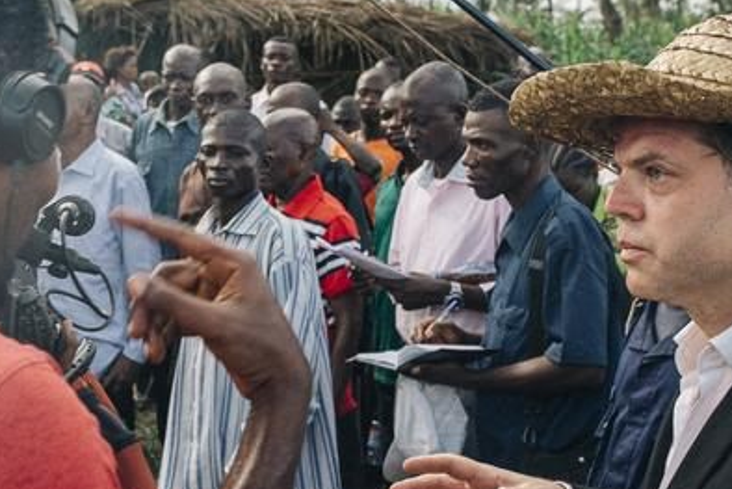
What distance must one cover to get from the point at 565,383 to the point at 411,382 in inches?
31.8

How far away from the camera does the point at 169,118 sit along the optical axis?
917 cm

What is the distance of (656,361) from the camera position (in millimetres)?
3538

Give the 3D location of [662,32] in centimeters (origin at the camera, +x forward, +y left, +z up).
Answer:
(2153, -467, 334)

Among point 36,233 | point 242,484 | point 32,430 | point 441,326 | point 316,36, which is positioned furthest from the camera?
point 316,36

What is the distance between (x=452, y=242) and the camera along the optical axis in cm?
532

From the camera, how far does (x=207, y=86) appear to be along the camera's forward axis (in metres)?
7.11

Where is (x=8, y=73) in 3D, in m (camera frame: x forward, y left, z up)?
(1.50, 0.40, 0.19)

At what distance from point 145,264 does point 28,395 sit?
13.3ft

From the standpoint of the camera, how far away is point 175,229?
158 centimetres

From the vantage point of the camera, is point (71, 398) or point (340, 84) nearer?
point (71, 398)

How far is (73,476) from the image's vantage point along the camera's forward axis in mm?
1275

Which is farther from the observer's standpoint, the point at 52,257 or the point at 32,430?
the point at 52,257

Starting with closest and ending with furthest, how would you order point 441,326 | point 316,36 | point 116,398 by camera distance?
point 441,326 < point 116,398 < point 316,36

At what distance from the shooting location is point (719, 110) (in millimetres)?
1959

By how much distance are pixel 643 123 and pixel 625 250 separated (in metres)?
0.20

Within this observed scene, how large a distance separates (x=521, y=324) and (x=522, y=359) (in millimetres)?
115

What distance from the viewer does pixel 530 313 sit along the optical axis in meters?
4.40

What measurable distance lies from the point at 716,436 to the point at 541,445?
2538 millimetres

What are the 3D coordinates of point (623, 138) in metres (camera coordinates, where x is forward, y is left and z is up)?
(2.14, -0.40, 0.17)

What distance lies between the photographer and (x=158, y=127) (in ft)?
27.7

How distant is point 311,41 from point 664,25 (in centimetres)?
993

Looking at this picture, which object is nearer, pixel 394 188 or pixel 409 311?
pixel 409 311
